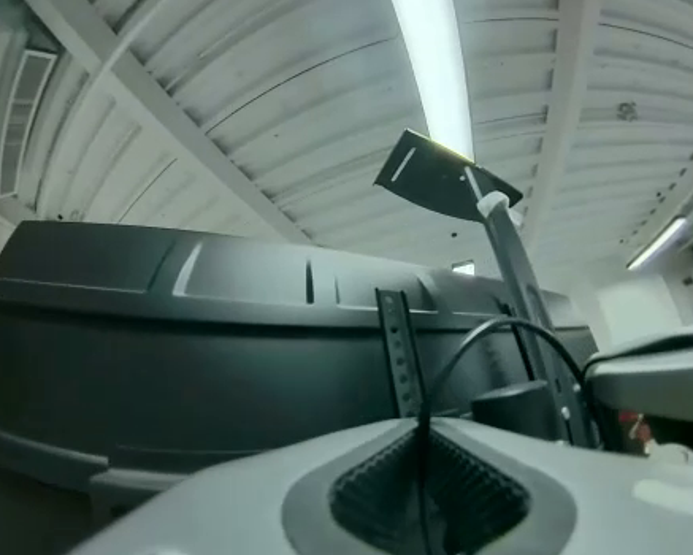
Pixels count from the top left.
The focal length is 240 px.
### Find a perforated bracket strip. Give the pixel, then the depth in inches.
(395, 354), 7.8 inches

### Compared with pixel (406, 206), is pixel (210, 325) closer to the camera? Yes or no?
yes

